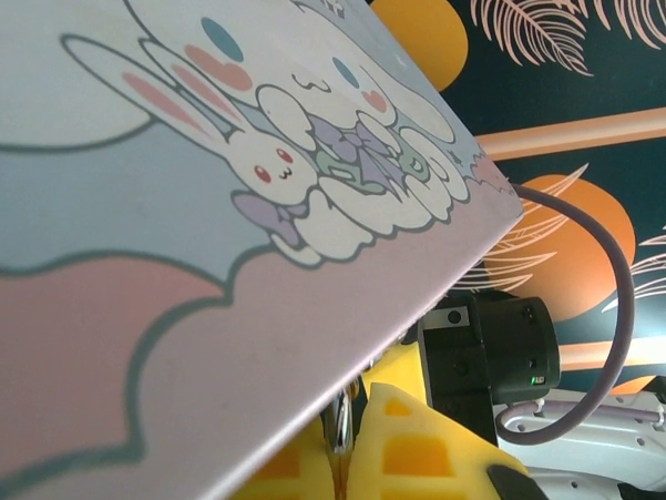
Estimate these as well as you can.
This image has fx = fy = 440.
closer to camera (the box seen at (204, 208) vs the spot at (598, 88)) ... box seen at (204, 208)
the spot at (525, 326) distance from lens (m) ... 0.26
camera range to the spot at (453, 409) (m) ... 0.19
